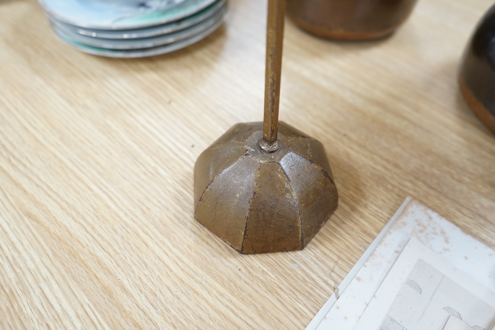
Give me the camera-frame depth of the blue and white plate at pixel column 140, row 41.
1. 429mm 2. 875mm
1
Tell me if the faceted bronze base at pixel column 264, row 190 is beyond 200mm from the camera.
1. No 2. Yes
2
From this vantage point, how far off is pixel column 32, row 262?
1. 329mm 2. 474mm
1
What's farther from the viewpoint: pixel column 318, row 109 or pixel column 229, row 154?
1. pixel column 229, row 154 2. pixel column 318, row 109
2
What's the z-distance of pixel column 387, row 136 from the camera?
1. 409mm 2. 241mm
1
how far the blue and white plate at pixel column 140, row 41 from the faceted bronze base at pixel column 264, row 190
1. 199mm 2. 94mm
1
